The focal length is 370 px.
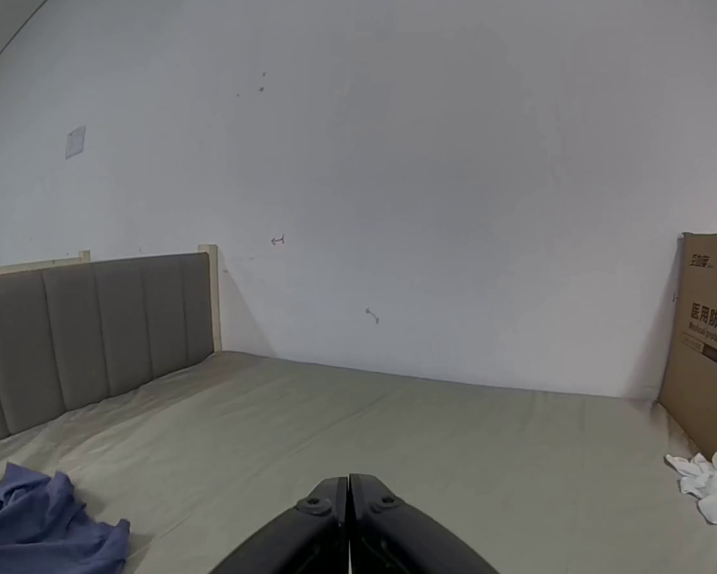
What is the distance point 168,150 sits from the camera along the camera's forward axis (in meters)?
1.32

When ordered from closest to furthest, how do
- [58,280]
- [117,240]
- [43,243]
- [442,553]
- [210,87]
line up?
[442,553]
[58,280]
[210,87]
[117,240]
[43,243]

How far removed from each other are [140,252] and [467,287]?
4.433 feet

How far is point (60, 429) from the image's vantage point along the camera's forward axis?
0.59 m

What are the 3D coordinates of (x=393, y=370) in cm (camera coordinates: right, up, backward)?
(11.1, -25.8, -111.2)

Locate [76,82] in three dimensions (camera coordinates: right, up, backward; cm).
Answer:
(-169.3, 129.2, -156.7)

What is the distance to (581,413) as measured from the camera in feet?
2.56

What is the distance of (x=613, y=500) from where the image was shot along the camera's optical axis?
44.1 centimetres

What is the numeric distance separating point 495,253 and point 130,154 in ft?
5.19

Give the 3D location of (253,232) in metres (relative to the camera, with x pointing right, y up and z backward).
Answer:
(-0.362, 0.191, -1.223)

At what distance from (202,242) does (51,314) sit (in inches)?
27.59

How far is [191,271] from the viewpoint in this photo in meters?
1.14

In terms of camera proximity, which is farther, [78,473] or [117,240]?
[117,240]

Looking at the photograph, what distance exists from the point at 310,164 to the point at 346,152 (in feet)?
0.42

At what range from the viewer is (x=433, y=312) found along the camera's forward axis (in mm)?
1049

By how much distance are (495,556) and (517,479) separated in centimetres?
20.0

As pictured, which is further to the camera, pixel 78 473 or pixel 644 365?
pixel 644 365

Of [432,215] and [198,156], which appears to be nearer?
[432,215]

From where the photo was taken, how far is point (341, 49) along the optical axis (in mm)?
1050

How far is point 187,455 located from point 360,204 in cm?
82.0

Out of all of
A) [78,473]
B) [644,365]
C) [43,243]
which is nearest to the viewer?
[78,473]

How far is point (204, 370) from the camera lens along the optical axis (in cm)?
104.3

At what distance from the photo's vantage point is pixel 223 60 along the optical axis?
3.936 ft
